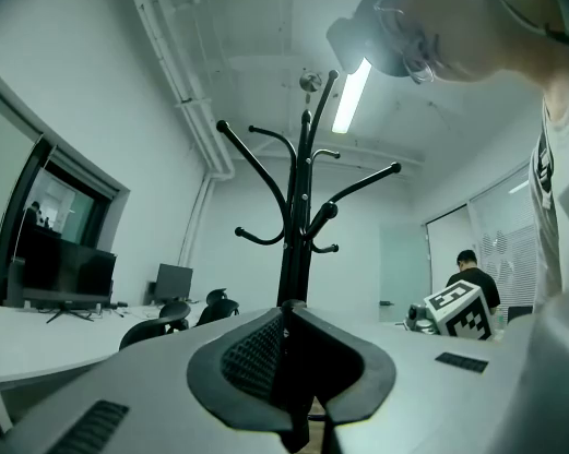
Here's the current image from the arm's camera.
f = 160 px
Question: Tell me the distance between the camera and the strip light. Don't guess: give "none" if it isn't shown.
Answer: 1.30 m

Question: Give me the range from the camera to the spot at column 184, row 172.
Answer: 2.08 m

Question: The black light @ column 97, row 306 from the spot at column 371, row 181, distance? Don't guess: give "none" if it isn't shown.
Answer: none

